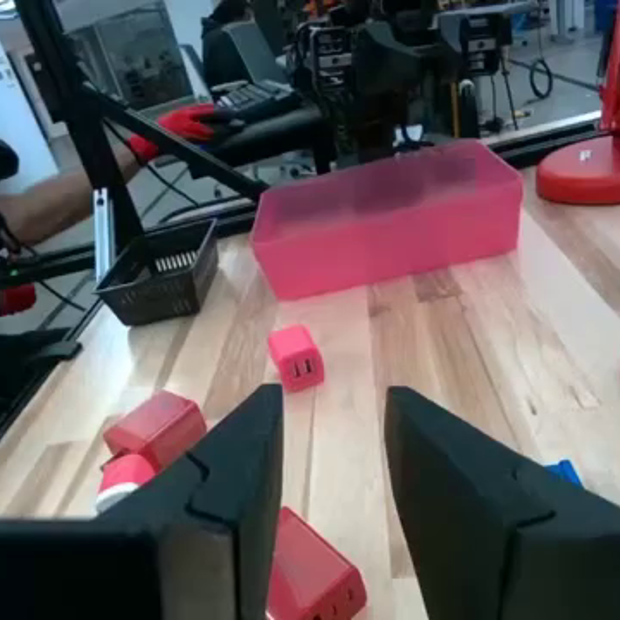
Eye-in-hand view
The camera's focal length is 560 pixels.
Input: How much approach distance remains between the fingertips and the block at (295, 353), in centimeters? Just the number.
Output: 27.2
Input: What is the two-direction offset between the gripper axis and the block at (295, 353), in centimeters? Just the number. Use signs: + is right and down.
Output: -0.1, 11.4
